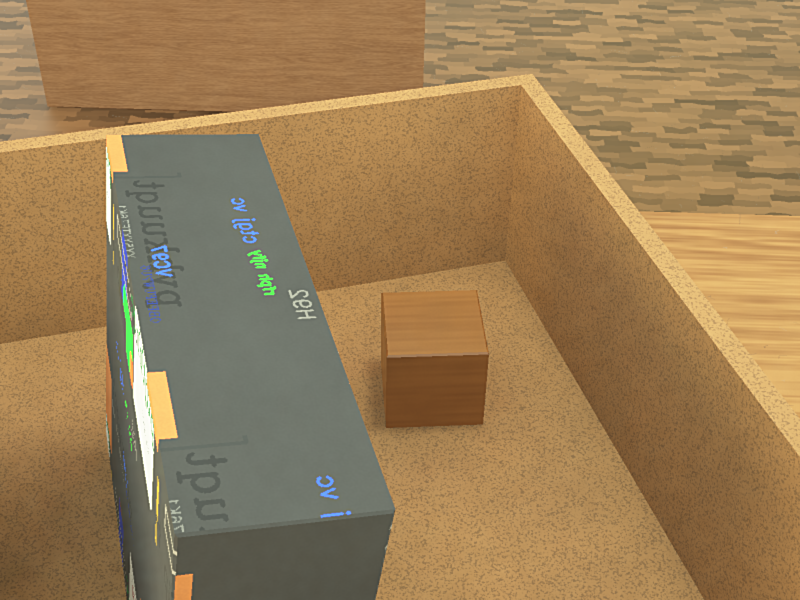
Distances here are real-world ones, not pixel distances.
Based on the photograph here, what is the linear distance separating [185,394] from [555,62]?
2408 mm

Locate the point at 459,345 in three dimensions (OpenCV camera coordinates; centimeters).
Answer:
(2.9, 2.2, 55.1)

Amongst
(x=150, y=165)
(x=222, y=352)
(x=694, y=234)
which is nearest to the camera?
(x=222, y=352)

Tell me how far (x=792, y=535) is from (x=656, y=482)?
0.111 metres

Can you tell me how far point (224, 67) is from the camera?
7.814 feet

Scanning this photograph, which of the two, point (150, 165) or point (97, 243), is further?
point (97, 243)

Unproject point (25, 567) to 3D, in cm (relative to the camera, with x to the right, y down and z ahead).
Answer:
(-16.5, 11.8, 50.6)

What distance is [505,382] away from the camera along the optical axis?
1.978ft

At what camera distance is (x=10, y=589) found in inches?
19.58

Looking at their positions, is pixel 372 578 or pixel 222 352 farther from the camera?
pixel 222 352

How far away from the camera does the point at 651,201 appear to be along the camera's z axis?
2.213 metres

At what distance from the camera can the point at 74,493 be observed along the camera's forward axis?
0.540 meters

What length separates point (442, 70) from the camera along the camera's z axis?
2.611 m

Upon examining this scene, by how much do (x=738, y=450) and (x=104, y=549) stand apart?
0.910 ft

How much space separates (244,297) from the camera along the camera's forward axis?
391 mm

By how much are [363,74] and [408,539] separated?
1949 mm

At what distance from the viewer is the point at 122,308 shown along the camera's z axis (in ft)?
1.411
